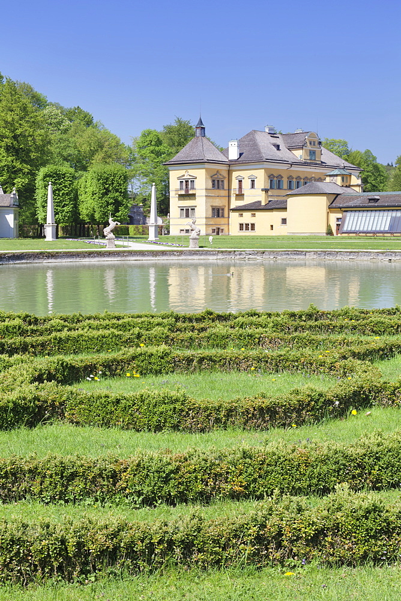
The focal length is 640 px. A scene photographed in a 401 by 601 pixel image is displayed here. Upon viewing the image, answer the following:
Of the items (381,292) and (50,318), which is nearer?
(50,318)

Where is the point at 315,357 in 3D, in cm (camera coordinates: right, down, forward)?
(174, 87, 964)

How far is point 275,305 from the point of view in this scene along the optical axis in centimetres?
1872

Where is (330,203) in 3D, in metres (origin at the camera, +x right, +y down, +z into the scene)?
(11.93, -8.90, 58.34)

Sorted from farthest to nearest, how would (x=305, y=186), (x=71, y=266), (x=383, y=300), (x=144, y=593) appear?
(x=305, y=186)
(x=71, y=266)
(x=383, y=300)
(x=144, y=593)

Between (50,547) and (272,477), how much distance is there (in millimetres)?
1957

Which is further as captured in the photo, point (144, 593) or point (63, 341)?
point (63, 341)

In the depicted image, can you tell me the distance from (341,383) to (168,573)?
4273 mm

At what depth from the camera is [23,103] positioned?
57.9 m

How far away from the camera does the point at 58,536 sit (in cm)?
440

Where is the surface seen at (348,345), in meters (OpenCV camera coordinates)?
(2.55, 0.77, 10.95)

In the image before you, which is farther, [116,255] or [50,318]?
[116,255]

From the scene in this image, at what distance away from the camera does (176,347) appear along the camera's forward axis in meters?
11.3

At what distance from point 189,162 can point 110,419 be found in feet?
199

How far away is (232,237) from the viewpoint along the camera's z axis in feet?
194

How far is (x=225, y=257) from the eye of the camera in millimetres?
39500

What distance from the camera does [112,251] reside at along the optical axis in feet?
131

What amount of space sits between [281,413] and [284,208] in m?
55.3

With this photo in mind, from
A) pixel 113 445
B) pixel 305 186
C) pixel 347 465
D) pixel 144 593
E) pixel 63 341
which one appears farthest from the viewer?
pixel 305 186

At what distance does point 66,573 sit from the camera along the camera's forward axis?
4.43m

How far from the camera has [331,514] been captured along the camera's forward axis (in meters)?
4.68

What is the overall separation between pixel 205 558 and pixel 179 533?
25 centimetres

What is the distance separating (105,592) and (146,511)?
103 centimetres
